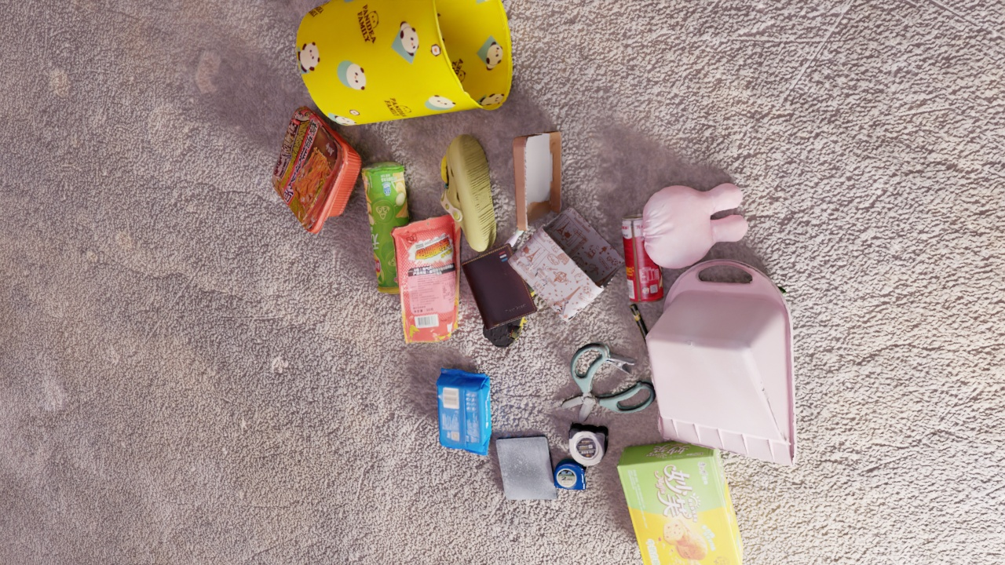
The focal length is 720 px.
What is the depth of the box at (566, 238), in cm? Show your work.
Edge pixels: (514, 140), (593, 301)
Real span ≈ 26.8 cm
Span in the image = √((593 − 514)² + (301 − 140)²) = 179 px
Distance = focal length × real span / span in the image = 720 × 26.8 / 179 = 107.8 cm
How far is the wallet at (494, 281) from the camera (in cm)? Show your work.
Edge pixels: (484, 252), (512, 321)
Real span ≈ 12.0 cm
Span in the image = √((512 − 484)² + (321 − 252)²) = 74 px
Distance = focal length × real span / span in the image = 720 × 12.0 / 74 = 116.8 cm
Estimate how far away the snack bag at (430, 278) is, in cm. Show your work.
Edge pixels: (424, 219), (439, 341)
Real span ≈ 20.5 cm
Span in the image = √((439 − 424)² + (341 − 219)²) = 123 px
Distance = focal length × real span / span in the image = 720 × 20.5 / 123 = 120.0 cm
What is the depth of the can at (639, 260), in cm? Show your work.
Edge pixels: (637, 215), (647, 301)
Real span ≈ 13.3 cm
Span in the image = √((647 − 637)² + (301 − 215)²) = 87 px
Distance = focal length × real span / span in the image = 720 × 13.3 / 87 = 110.1 cm
